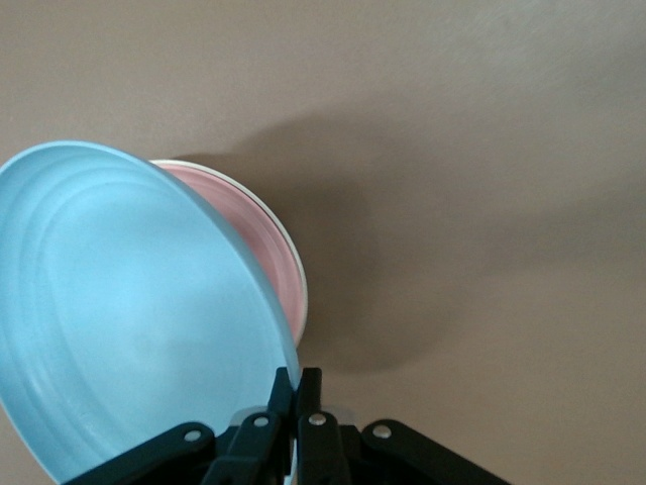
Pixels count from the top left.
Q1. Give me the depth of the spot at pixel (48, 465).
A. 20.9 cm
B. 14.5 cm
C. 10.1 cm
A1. A

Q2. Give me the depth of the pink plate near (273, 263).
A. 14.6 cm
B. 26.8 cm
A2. B

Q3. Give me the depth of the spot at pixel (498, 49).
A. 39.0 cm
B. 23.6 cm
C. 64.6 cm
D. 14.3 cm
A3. B

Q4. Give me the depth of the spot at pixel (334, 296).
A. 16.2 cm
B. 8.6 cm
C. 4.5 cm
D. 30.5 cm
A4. D

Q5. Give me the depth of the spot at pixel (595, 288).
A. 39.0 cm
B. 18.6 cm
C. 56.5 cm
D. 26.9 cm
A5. D

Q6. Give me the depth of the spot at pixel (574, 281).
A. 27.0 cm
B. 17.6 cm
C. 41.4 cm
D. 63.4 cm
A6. A

